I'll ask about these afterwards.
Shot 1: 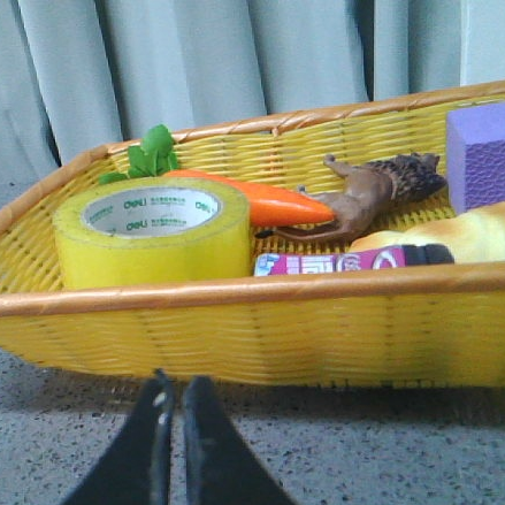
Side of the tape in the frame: left.
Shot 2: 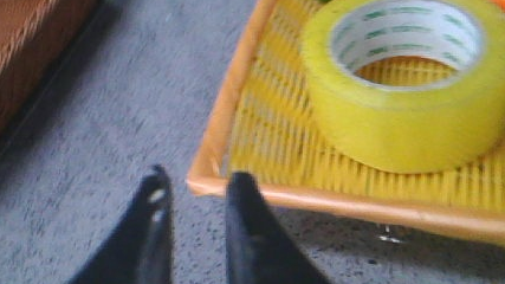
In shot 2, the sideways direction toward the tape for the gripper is right.
